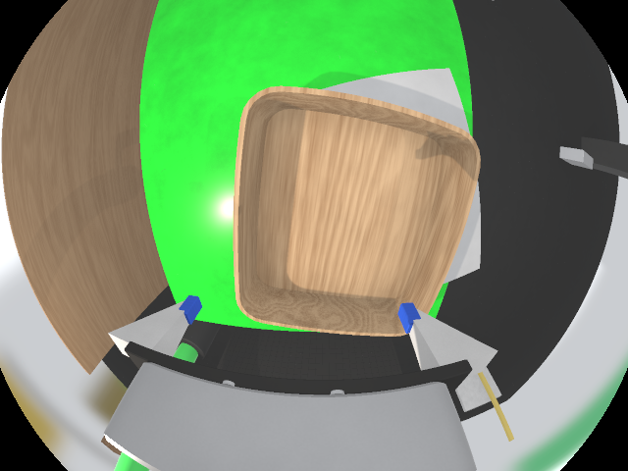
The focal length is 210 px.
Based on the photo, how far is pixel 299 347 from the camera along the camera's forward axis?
656 millimetres

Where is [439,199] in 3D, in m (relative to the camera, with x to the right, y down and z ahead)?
(0.184, -0.053, 0.271)

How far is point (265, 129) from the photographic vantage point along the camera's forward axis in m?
0.255

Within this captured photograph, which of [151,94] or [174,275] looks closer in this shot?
[151,94]

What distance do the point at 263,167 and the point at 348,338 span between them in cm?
65.0

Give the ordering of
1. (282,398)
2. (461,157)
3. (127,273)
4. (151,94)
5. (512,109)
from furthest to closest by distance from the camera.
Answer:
(512,109)
(127,273)
(151,94)
(461,157)
(282,398)

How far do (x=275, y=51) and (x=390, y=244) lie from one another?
34.1cm

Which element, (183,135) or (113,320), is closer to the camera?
(183,135)

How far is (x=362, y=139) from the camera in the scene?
262mm

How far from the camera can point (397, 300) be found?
343mm

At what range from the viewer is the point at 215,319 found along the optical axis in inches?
15.64

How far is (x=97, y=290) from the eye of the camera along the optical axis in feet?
0.894

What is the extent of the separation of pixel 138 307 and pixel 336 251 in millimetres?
524

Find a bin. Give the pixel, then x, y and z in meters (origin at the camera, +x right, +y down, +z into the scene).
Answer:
[345,209], at (0.045, -0.037, 0.298)

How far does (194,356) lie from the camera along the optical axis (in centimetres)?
40.8

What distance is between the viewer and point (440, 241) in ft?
0.848

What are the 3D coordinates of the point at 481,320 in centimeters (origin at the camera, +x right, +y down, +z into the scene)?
(135.3, 68.6, 124.2)

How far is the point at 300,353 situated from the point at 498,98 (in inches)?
62.97
